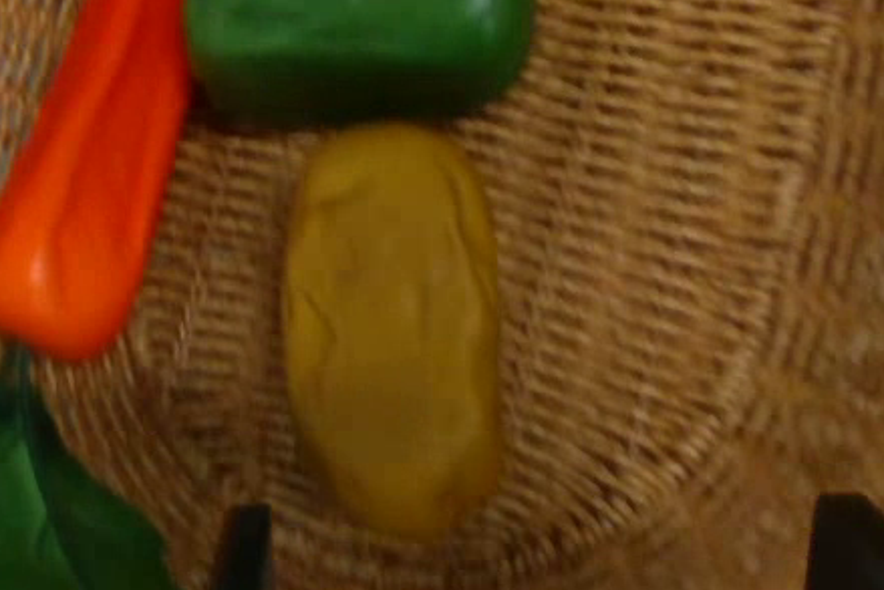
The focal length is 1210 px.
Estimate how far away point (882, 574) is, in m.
0.16
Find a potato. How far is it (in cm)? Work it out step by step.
Pixel: (395, 329)
Edges: (389, 127), (389, 536)
Size in pixels = 536 - 127 = 409 px
Physical size ≈ 9.1 cm
Depth = focal length * physical size / size in pixels = 1210 * 9.1 / 409 = 26.9 cm
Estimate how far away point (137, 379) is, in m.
0.33
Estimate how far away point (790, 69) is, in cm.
29.6
